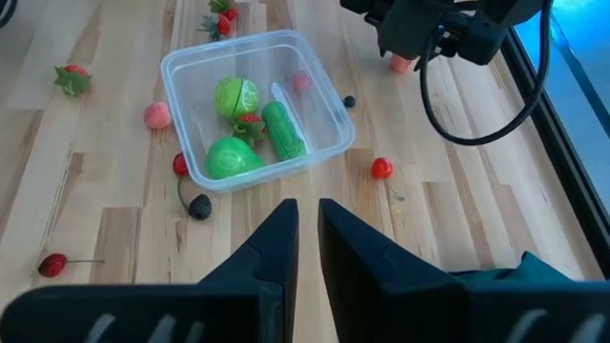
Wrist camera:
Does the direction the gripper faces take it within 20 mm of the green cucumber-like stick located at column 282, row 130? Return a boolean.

false

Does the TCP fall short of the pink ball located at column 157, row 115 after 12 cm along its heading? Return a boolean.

true

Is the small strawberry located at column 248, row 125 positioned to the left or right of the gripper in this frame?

left

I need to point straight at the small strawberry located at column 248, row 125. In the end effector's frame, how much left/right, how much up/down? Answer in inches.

1.7 in to the left / 2.0 in down

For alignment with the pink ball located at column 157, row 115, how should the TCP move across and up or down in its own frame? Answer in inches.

5.8 in to the left / 1.5 in down

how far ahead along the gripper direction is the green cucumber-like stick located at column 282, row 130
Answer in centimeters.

27.5 cm

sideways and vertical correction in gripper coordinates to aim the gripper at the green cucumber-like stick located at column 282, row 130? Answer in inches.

0.2 in to the left / 2.1 in down

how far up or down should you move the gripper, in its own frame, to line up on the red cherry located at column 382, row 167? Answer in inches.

3.7 in down

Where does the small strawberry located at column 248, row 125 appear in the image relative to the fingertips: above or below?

above

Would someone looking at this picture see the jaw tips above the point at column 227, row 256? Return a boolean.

true

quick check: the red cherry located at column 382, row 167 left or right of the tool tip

right

